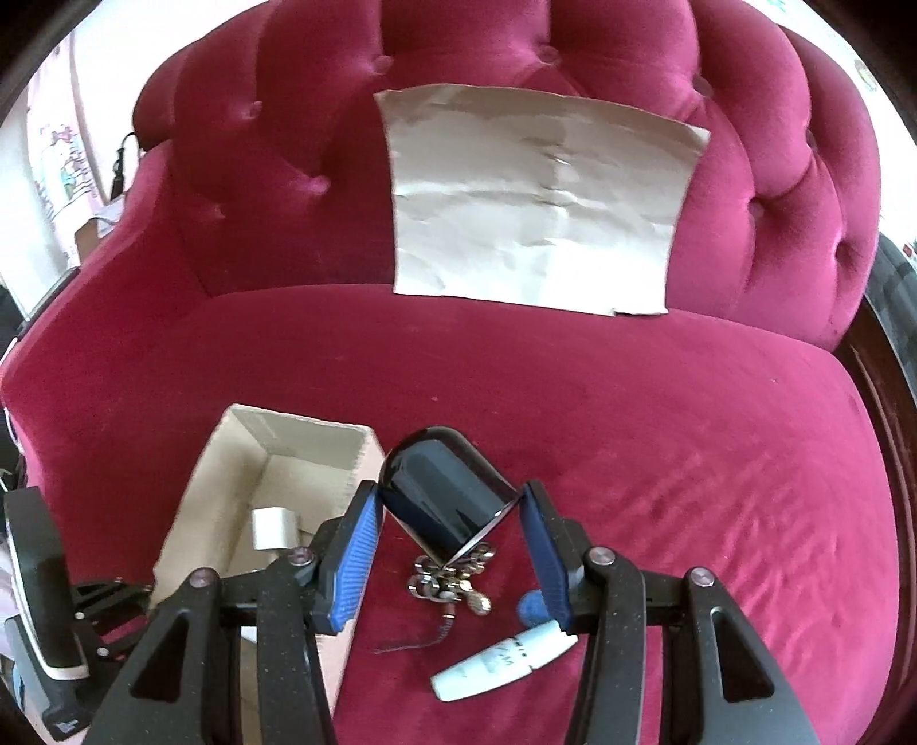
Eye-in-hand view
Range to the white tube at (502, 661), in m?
0.156m
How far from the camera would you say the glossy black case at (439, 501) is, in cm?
10.0cm
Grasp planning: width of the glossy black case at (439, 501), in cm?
3.8cm
